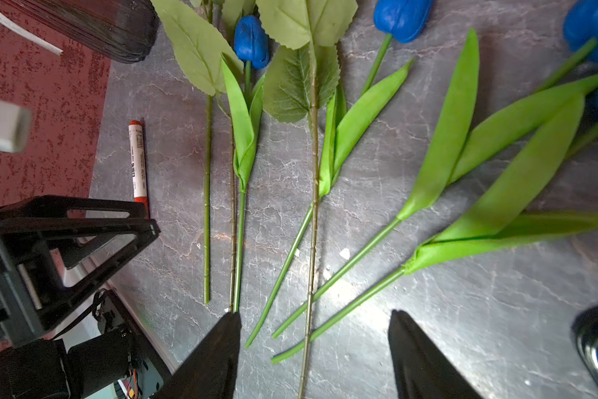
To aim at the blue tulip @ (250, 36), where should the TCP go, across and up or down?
Shift it 5.7 centimetres to the left and 9.9 centimetres up.
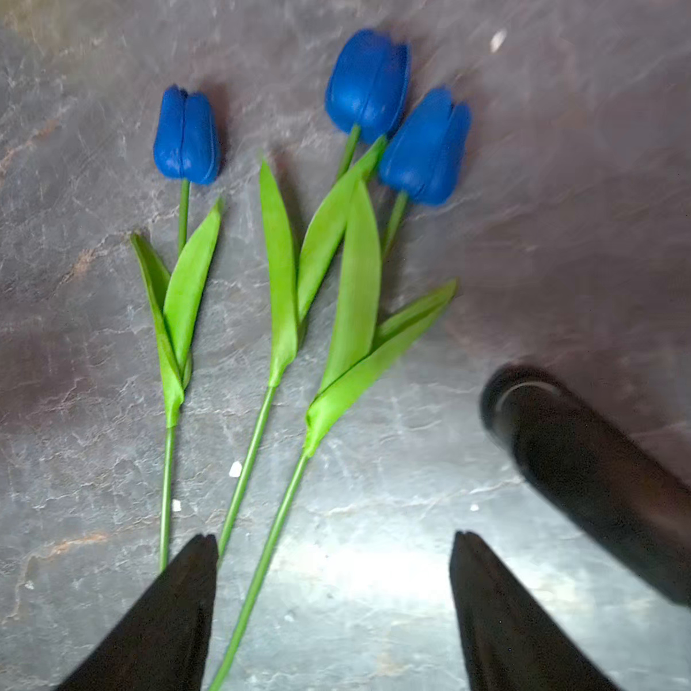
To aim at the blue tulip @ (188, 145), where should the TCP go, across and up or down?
Shift it 7.4 centimetres to the left and 8.1 centimetres up.
